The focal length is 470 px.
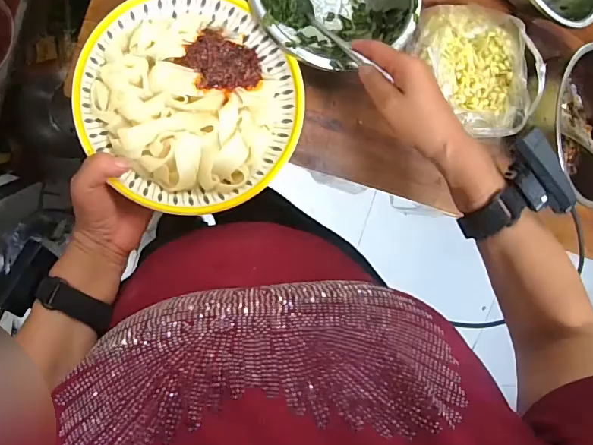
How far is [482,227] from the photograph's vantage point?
357 millimetres

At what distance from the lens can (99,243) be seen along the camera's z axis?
365 millimetres

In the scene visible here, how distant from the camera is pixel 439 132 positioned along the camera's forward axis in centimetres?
34.3

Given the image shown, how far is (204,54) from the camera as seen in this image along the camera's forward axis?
15.04 inches

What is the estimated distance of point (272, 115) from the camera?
418mm

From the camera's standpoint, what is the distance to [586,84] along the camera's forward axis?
0.565 m

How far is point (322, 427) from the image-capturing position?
0.609 feet

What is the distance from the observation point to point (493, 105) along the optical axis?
0.508 meters

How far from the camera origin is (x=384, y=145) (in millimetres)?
522
